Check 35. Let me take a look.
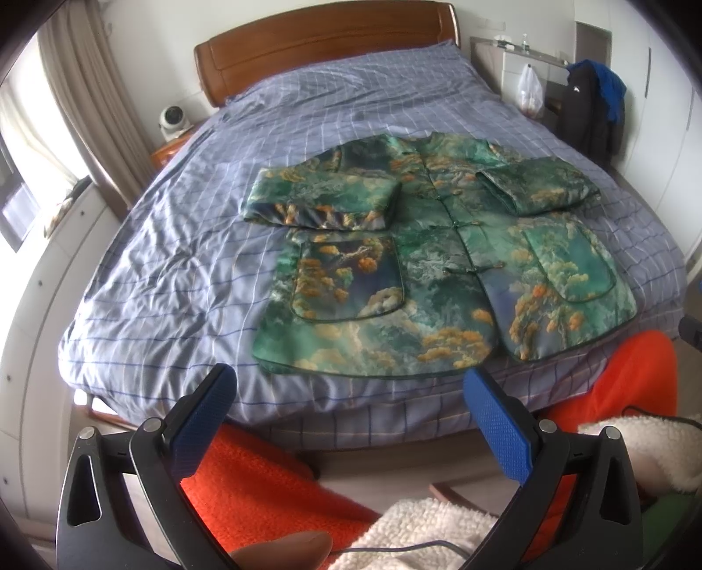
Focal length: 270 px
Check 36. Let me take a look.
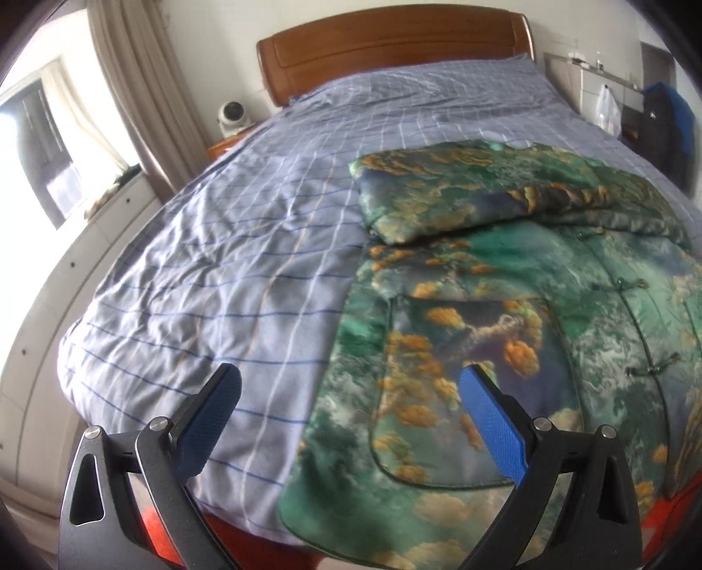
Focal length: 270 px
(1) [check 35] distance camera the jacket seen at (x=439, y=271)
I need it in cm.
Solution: approx. 34.6 cm
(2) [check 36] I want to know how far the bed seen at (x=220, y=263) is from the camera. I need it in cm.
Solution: approx. 36.7 cm
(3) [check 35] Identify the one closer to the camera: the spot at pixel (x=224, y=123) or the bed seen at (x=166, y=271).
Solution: the bed seen at (x=166, y=271)
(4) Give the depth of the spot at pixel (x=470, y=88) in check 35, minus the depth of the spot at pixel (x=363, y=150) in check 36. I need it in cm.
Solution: 48.5 cm
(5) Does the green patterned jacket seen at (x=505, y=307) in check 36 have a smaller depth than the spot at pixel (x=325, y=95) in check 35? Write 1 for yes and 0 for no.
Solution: 1
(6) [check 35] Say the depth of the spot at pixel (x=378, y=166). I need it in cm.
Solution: approx. 56.1 cm
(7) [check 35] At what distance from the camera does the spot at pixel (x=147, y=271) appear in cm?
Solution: approx. 49.1 cm
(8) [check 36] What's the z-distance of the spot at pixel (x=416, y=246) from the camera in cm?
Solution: approx. 26.5 cm
